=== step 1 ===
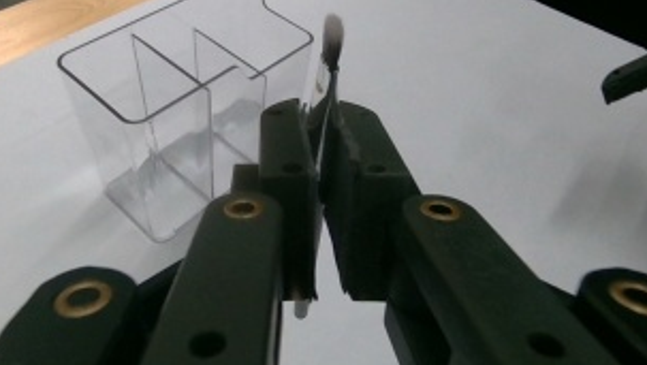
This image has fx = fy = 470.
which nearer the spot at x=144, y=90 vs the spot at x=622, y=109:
The spot at x=144, y=90.
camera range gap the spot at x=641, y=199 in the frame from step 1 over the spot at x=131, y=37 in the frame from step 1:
12.3 centimeters.
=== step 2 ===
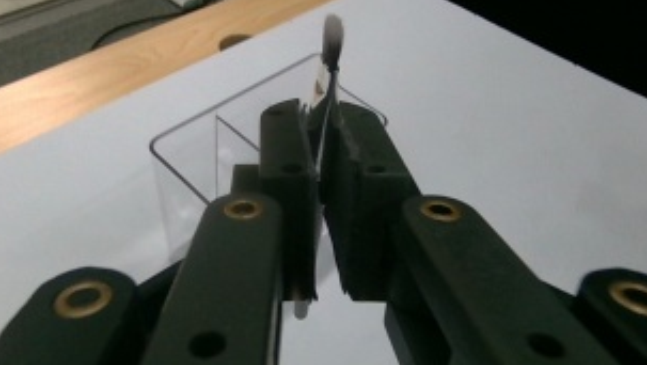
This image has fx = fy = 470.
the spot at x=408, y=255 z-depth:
7.8 centimeters.
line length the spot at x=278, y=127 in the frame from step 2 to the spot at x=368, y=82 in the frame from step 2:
35.5 centimeters.
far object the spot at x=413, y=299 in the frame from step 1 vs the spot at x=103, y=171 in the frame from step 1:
The spot at x=103, y=171 in the frame from step 1.
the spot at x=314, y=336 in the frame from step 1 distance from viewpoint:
25.1 centimeters.
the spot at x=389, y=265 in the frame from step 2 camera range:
9.1 centimeters.
